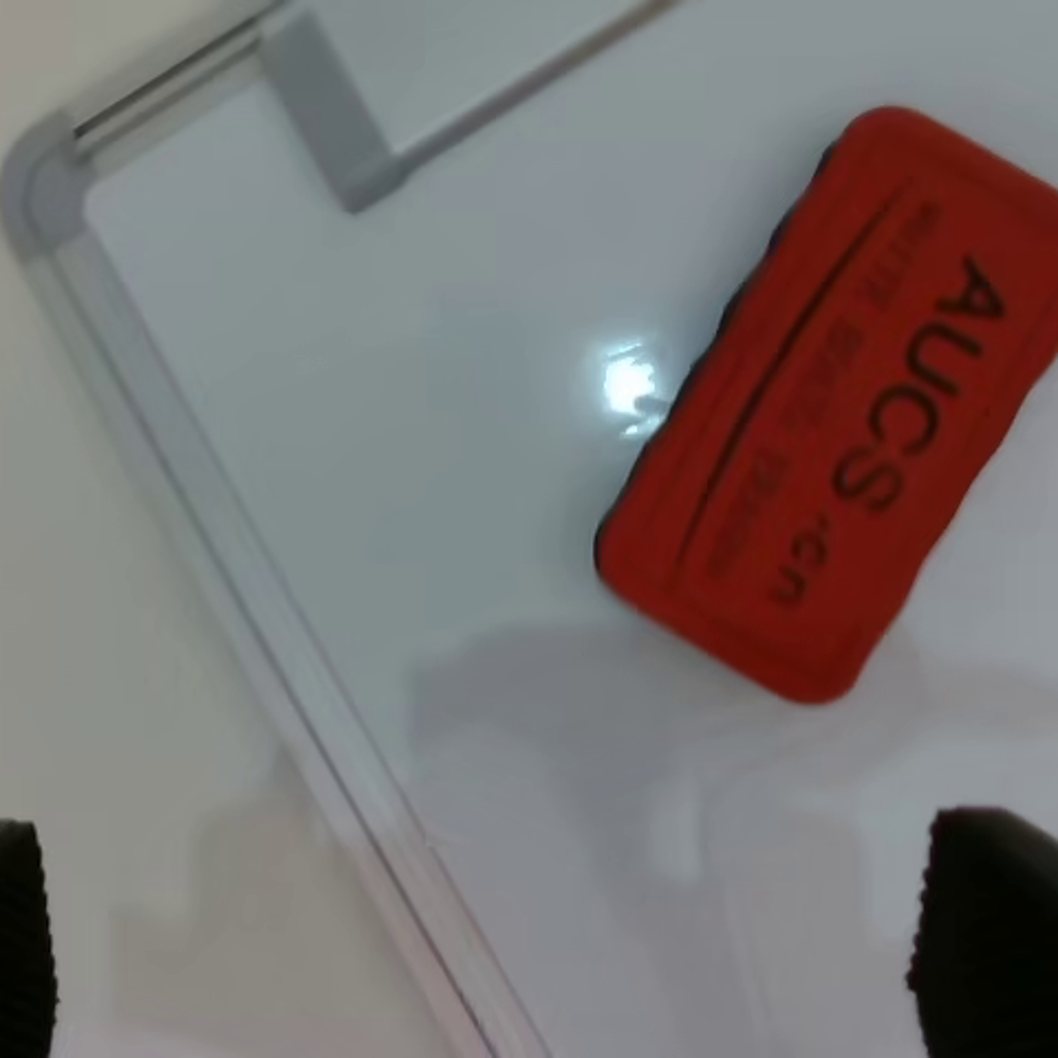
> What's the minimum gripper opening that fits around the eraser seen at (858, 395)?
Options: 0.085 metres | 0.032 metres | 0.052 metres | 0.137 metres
0.052 metres
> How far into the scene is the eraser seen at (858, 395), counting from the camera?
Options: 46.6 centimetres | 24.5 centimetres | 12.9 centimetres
24.5 centimetres
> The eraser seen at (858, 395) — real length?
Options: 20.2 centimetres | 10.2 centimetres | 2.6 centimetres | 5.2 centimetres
10.2 centimetres
